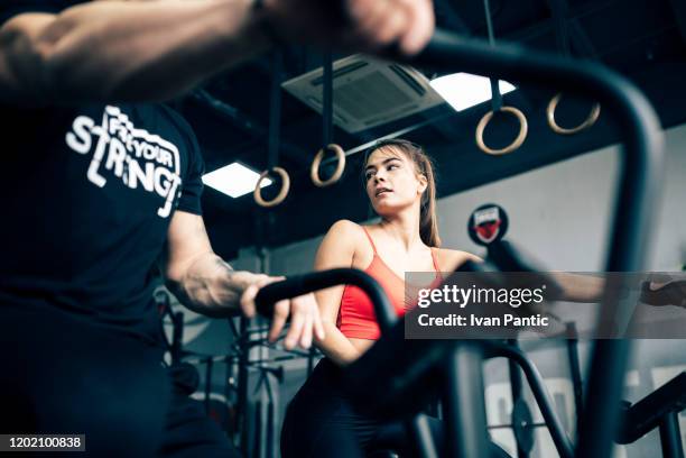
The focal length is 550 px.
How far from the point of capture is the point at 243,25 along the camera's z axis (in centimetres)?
55

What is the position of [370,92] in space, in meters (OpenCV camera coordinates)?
(0.20, -1.01, 4.08)

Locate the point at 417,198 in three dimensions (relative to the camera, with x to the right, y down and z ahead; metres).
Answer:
(0.29, -0.12, 2.11)

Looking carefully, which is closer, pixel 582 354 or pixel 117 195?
pixel 117 195

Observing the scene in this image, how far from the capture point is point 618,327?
20.1 inches

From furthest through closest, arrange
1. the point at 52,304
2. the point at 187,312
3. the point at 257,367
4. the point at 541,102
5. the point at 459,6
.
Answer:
the point at 187,312, the point at 257,367, the point at 541,102, the point at 459,6, the point at 52,304

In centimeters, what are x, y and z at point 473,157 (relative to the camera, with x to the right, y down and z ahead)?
(125, -68, 527)

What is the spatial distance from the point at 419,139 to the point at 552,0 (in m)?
2.95

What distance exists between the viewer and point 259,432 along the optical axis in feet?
18.6

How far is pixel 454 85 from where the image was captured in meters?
3.98

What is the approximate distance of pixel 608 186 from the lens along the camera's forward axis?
4.68 meters

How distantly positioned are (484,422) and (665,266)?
425 cm

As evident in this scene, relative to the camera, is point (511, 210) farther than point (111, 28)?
Yes

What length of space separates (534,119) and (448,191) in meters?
1.05

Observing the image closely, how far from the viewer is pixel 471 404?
615 mm

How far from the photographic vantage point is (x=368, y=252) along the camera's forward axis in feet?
5.85

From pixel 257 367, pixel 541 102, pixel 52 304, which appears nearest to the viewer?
pixel 52 304

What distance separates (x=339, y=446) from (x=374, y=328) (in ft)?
1.18

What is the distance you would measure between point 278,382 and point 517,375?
323 centimetres

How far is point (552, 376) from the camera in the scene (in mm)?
4422

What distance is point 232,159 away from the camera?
550 centimetres

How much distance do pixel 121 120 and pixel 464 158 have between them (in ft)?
15.0

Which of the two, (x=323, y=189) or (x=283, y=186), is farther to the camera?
(x=323, y=189)
